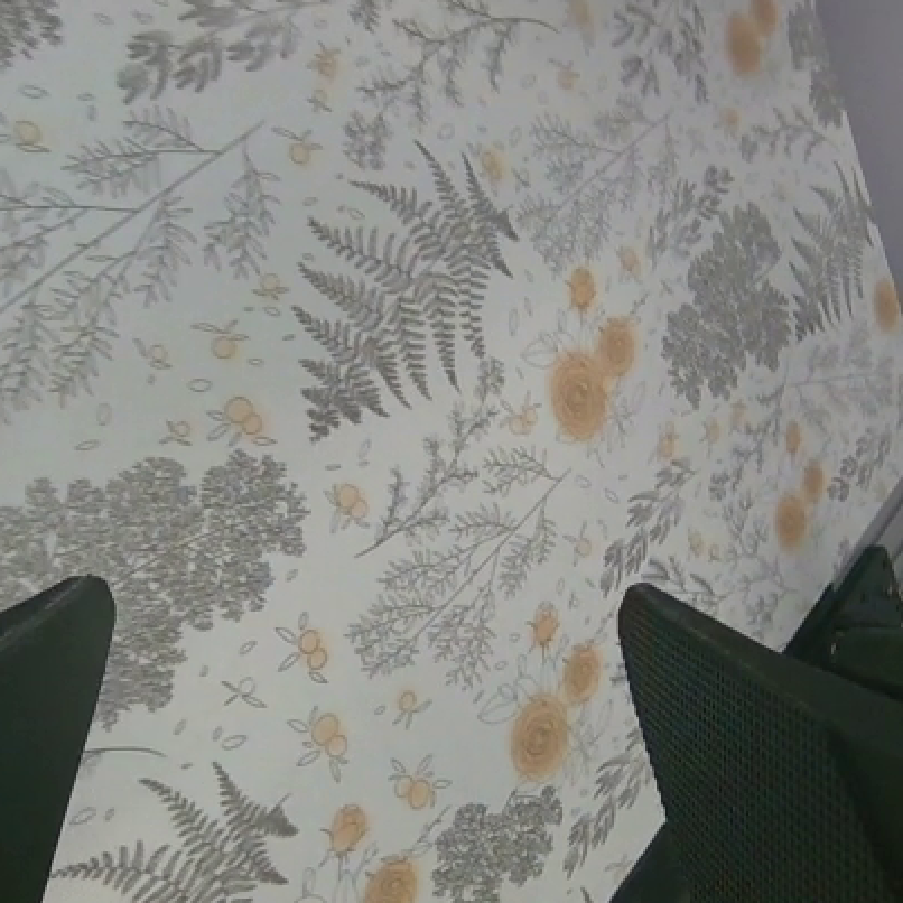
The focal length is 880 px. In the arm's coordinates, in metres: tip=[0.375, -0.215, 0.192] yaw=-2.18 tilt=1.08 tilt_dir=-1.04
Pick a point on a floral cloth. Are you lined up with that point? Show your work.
Floral cloth: at (370, 303)
Going straight down, the gripper lands at: (37, 568)
Offset right in the picture: about 0.134 m
Offset up in the picture: about 0.110 m
Picture right, in the arm's axes = (cos(yaw), sin(yaw)) = (cos(-2.18), sin(-2.18)) = (-0.572, -0.820)
Picture up, in the arm's axes = (-sin(yaw), cos(yaw)) = (0.820, -0.572)
Move = offset right * picture right + offset up * picture up = 0.134 * (-0.572, -0.820) + 0.110 * (0.820, -0.572) = (0.014, -0.173) m
New position = tip + move = (0.375, -0.215) + (0.014, -0.173) = (0.389, -0.388) m
Length of the move = sqrt(0.014^2 + (-0.173)^2) = 0.174 m
Lined up (within 0.02 m)? 0.174 >= 0.02, so no
